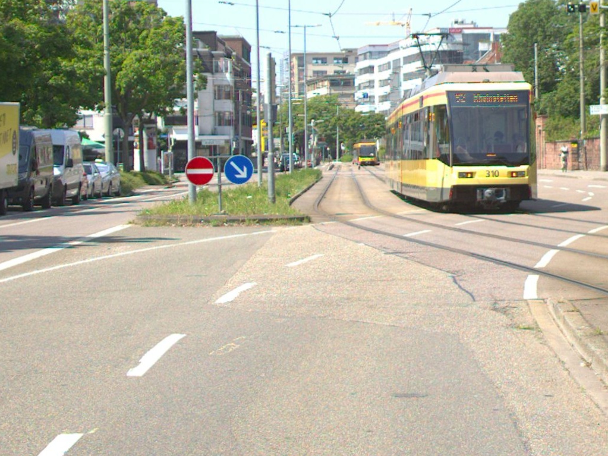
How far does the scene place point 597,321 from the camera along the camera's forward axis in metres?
15.9

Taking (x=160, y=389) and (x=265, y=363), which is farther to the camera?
(x=265, y=363)

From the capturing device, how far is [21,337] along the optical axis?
54.1ft

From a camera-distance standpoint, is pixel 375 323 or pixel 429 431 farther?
pixel 375 323

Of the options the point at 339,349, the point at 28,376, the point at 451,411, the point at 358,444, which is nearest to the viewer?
the point at 358,444

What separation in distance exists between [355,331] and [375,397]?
423cm

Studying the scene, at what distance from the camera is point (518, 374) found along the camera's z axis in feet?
43.7

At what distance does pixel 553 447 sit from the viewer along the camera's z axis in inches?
400

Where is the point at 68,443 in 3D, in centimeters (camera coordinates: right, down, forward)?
(-120, 109, 1048)

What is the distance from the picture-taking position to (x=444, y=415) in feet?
37.6

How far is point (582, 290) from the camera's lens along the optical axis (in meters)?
19.9

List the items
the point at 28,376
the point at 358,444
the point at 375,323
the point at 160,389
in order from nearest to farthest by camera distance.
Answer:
the point at 358,444
the point at 160,389
the point at 28,376
the point at 375,323

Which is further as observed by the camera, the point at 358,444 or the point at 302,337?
the point at 302,337

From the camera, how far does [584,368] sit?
13.6m

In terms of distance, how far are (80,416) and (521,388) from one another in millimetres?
2796

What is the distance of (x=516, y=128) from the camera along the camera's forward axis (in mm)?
51486

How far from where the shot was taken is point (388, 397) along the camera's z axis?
477 inches

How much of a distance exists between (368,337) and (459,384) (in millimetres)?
3084

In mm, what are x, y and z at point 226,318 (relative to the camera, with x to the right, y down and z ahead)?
(-678, 788, 18018)

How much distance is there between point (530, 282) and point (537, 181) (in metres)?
24.7

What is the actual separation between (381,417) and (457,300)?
793cm

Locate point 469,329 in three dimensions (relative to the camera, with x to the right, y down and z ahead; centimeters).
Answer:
(135, 82, 1654)

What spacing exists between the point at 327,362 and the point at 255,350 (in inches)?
45.5
